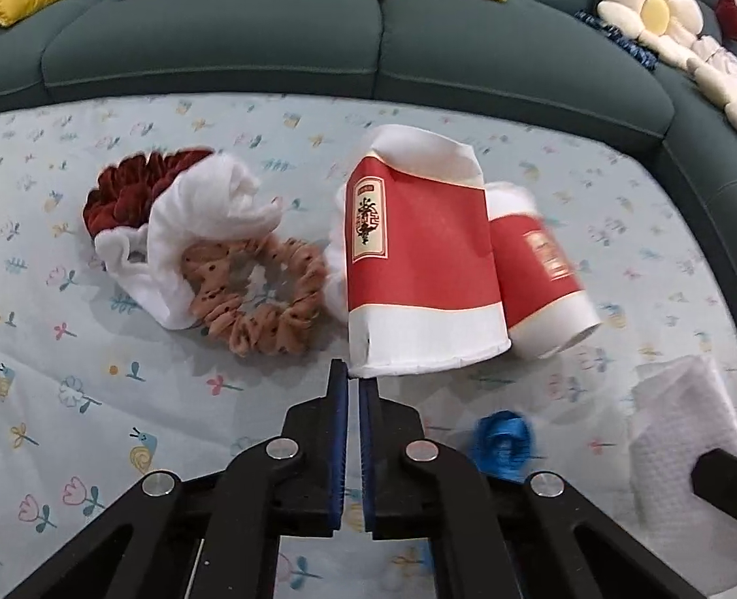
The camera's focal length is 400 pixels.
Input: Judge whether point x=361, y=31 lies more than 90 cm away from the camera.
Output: no
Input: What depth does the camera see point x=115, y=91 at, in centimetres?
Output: ~58.1 cm
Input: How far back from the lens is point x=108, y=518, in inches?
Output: ~2.2 in
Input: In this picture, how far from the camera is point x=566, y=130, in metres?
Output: ~0.714 m
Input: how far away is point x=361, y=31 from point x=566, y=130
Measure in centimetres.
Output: ~46.0 cm
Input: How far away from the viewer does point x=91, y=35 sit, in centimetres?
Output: ~51.5 cm
